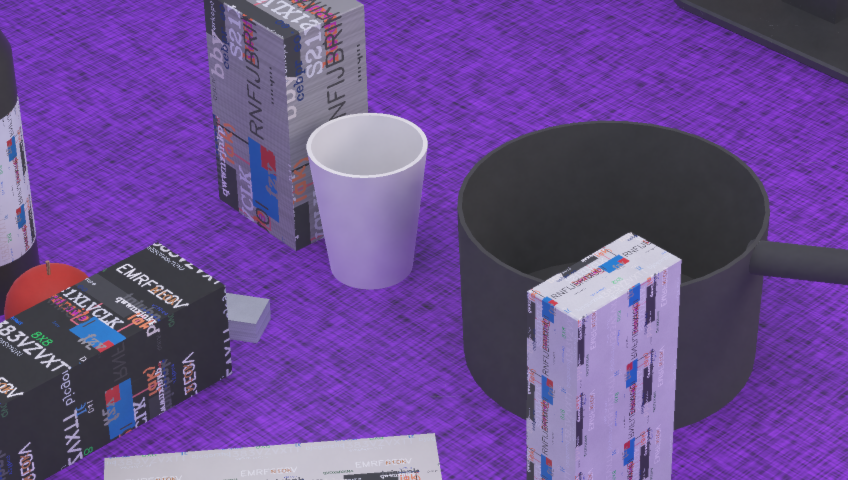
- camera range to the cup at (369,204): 1.67 m
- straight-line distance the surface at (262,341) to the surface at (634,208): 0.27 m
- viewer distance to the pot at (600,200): 1.71 m
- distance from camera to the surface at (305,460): 1.57 m
